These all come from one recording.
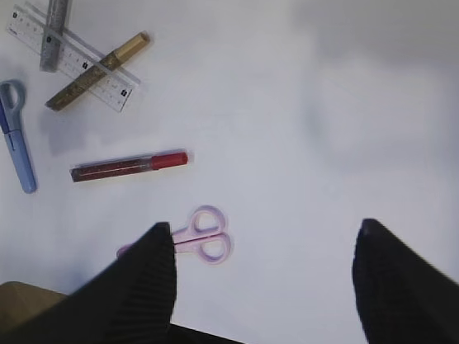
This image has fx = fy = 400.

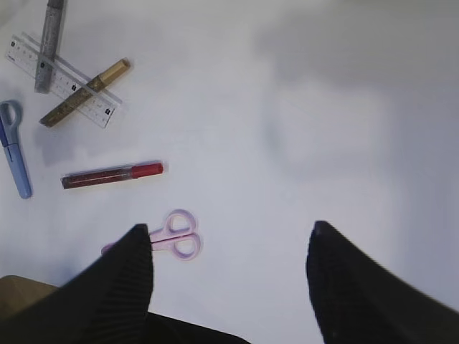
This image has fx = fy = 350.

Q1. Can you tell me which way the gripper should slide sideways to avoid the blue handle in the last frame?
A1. right

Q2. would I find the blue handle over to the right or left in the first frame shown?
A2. left

